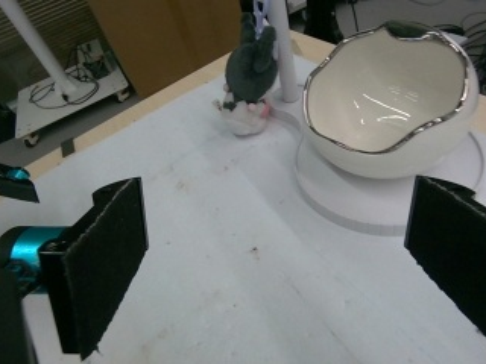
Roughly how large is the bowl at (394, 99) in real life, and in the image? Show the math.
Actual size ≈ 12.4 cm
Opposite edges: (391, 34), (391, 178)
Apparent size = 178 - 34 = 144 px
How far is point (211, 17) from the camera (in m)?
1.706
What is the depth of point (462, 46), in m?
1.272
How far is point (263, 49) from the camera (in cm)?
31.9
